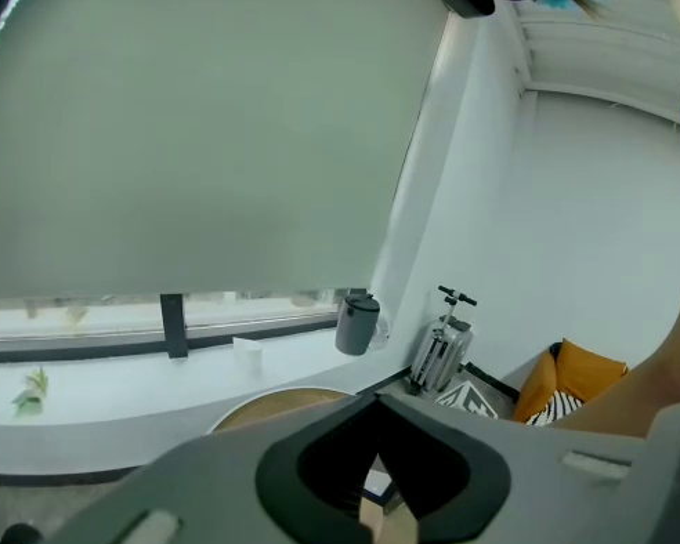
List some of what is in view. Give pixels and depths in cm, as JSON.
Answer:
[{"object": "suitcase", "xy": [444, 344], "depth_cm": 115.8}]

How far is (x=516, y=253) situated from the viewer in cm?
139.8

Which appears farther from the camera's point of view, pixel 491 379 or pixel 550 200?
pixel 491 379

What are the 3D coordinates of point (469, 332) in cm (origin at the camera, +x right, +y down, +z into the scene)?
(89.1, 41.3, 123.2)

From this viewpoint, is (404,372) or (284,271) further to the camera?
(404,372)

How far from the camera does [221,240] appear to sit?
682 mm

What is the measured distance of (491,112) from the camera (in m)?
0.994

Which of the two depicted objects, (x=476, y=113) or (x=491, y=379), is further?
(x=491, y=379)

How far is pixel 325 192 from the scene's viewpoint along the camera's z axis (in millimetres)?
849

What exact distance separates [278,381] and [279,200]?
2.239ft

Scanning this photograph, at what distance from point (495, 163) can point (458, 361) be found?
152.5 cm

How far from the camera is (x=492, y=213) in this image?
1.478 metres

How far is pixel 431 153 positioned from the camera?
0.937 meters

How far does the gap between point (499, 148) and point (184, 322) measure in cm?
219.9

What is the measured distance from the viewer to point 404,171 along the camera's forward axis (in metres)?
1.056

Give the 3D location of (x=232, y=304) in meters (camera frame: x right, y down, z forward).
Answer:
(-0.554, 0.157, 1.036)

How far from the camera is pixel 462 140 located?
0.901 meters

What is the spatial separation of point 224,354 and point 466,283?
5.773 ft
